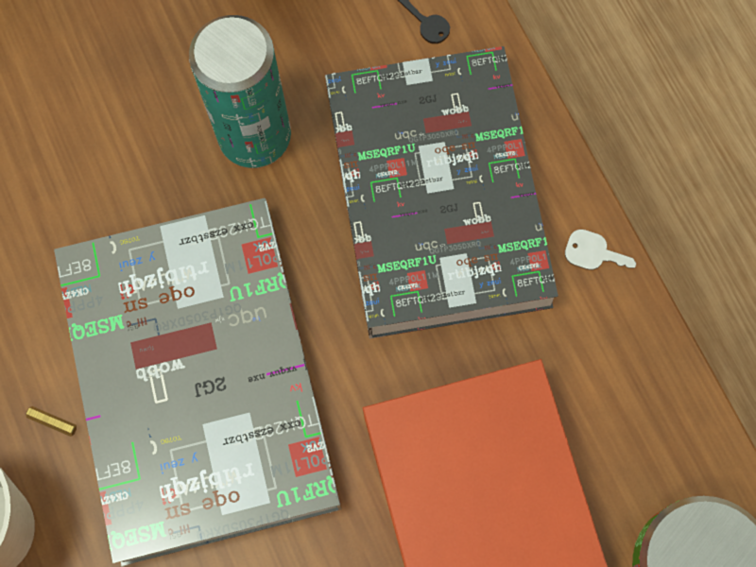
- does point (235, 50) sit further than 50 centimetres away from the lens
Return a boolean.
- True
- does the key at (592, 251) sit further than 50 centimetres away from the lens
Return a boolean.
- True
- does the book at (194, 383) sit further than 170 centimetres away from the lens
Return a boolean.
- False
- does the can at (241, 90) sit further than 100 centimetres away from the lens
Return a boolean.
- False
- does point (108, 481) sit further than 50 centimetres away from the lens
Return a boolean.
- True
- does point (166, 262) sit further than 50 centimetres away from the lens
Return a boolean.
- True
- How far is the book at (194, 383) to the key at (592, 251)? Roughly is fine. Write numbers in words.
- Twenty-nine centimetres.
